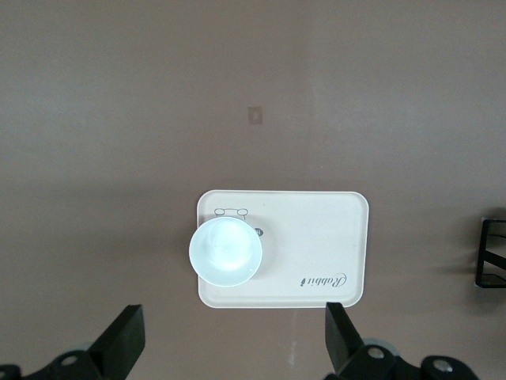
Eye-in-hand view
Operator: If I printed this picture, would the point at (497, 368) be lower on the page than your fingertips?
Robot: yes
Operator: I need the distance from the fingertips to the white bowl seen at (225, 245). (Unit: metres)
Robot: 0.380
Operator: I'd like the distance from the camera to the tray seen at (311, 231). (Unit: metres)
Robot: 0.558
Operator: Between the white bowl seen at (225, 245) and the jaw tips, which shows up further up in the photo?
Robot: the white bowl seen at (225, 245)
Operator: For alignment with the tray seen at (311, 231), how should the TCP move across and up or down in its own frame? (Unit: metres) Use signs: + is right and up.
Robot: 0.112, -0.041
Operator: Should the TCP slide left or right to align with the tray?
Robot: right
